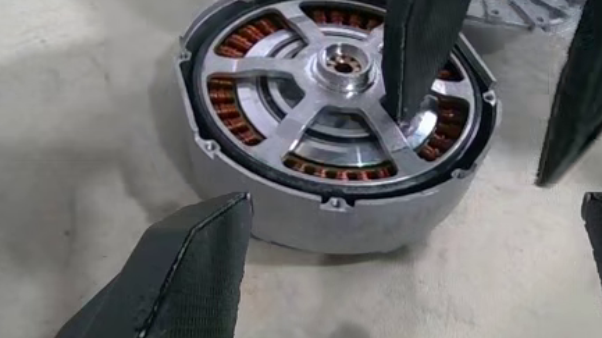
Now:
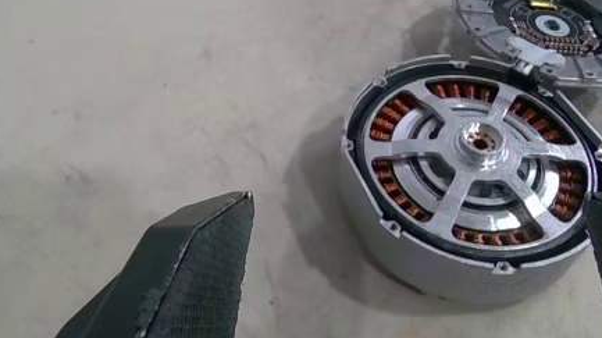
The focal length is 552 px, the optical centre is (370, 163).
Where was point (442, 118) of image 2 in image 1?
[308, 40]
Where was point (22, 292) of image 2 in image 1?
out of view
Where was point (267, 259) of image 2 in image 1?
[77, 184]
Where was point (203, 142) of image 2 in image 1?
[39, 54]
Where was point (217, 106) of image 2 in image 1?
[69, 19]
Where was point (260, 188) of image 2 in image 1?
[94, 108]
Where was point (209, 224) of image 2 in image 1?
on the gripper
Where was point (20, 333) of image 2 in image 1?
out of view
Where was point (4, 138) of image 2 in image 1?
out of view
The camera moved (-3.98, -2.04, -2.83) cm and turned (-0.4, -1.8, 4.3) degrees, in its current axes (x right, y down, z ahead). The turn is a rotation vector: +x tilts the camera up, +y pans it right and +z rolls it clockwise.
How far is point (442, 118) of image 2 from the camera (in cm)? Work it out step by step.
Match in image 1: (308, 40)
Lens distortion: small
Corrected for the turn = (308, 40) rotated by (0.4, 1.8, -4.3) degrees = (316, 41)
Disparity in x = 316 - 442 = -126 px
Pixels from centre = 316 - 370 = -54 px
Depth = (focal length * move right - pixels from centre * move ahead) / disparity = (552 * (-3.98) - (-54) * (-2.83)) / (-126) = (-2196.96 - 152.82) / (-126) = -2349.78 / (-126) = 18.6 cm
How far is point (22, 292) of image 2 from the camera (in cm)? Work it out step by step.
Match in image 1: out of view, so can't triangulate
Depth by eye ≈ 15.5 cm
